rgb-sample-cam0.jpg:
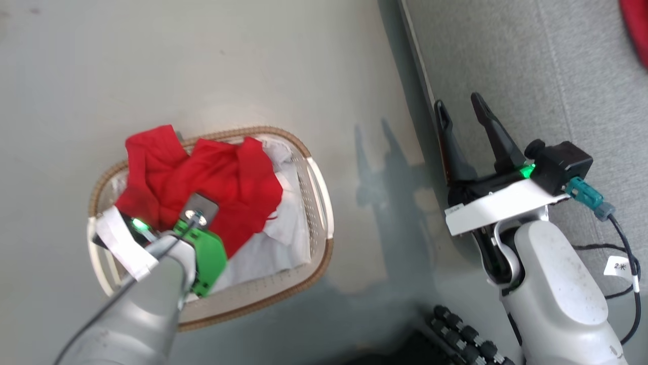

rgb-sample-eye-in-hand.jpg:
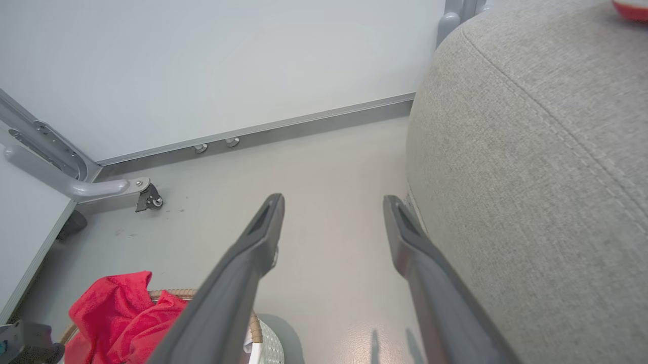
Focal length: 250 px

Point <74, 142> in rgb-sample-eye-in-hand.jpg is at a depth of 63.5 centimeters.
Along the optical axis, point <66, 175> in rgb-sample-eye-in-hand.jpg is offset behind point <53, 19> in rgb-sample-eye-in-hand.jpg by 16.0 centimeters.
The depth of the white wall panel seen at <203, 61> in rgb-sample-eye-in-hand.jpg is 50.3 centimeters.
